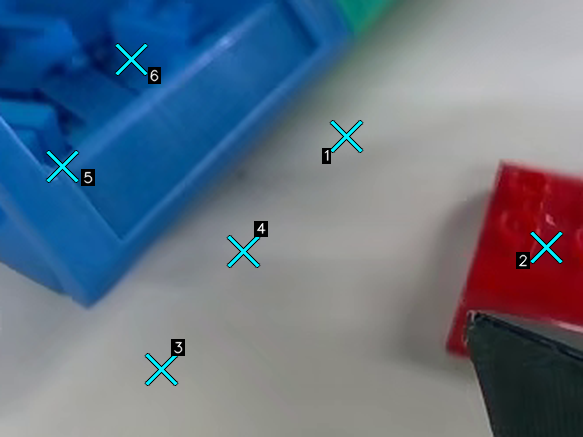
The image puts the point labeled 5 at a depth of 6.0 inches.
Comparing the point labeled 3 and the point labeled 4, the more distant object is the point labeled 4.
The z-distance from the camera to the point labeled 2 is 6.8 inches.
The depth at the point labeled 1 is 9.4 inches.
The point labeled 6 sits 9.1 inches from the camera.
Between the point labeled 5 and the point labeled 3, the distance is 2.2 inches.
